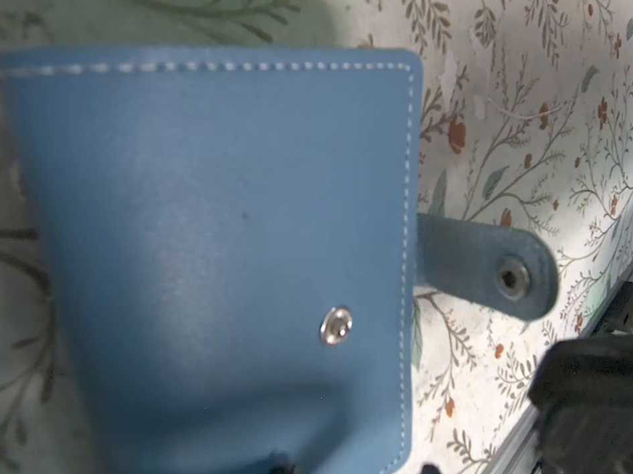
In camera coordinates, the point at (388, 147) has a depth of 10 cm.
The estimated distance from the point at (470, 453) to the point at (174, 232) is 18 cm.
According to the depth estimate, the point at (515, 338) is 22 cm from the camera.
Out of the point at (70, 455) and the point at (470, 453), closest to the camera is the point at (70, 455).
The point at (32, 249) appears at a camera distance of 8 cm.
